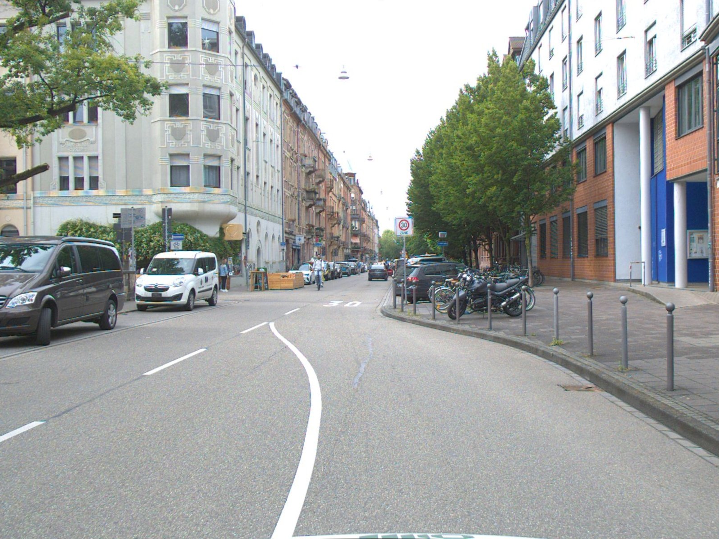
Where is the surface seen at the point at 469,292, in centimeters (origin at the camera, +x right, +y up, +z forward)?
(278, -56, 1830)

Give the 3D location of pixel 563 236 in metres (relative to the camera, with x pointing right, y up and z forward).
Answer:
(12.16, 1.89, 42.85)

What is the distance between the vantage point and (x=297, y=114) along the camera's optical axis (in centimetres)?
7349

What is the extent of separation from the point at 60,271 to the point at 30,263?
6.22 feet

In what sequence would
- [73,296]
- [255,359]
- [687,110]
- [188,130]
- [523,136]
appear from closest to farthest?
1. [255,359]
2. [73,296]
3. [687,110]
4. [523,136]
5. [188,130]

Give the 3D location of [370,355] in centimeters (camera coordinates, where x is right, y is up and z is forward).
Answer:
(20, -141, 1255)

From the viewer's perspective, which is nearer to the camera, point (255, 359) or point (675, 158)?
point (255, 359)

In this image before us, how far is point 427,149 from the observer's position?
57.6 metres

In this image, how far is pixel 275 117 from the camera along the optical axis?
61.1 meters

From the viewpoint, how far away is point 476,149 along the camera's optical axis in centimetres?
3310

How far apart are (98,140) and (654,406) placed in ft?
127

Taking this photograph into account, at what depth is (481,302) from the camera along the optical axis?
712 inches

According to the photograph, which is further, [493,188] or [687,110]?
[493,188]

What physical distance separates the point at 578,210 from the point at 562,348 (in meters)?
28.1

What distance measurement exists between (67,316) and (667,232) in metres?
21.3

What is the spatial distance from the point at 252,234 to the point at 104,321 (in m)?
34.6

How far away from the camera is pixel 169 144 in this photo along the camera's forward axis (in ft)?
131

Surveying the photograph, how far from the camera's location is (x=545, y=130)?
1288 inches

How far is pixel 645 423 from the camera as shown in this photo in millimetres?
7087

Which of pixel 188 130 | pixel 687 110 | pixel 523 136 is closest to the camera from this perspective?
pixel 687 110

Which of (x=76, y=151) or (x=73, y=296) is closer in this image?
(x=73, y=296)

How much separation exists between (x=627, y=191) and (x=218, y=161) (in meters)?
22.0

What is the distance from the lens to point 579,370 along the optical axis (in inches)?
416
